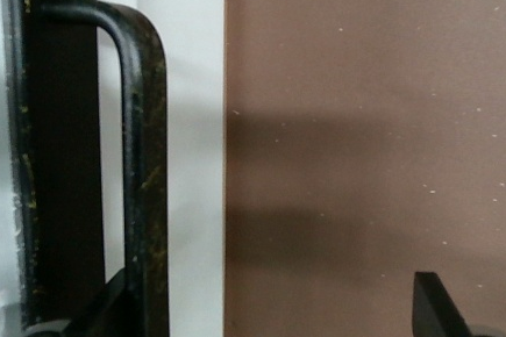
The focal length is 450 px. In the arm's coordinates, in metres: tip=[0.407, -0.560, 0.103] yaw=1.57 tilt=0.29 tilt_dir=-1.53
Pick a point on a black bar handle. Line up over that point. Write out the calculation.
Black bar handle: pixel (143, 192)
Where the gripper would land: (347, 210)
Offset right in the picture ≈ -0.019 m
Offset up in the picture ≈ 0.050 m
Picture right, in the arm's axes = (cos(yaw), sin(yaw)) = (cos(1.57), sin(1.57)) = (0.001, 1.000)
Picture up, in the arm's axes = (-sin(yaw), cos(yaw)) = (-1.000, 0.001)
Move = offset right × picture right + offset up × picture up = -0.019 × (0.001, 1.000) + 0.050 × (-1.000, 0.001) = (-0.050, -0.019) m
Target = tip + move = (0.407, -0.560) + (-0.050, -0.019) = (0.357, -0.579) m
Length of the move = √((-0.050)² + (-0.019)²) = 0.053 m
Lined up before moving (within 0.02 m)? 0.053 ≥ 0.02, so no
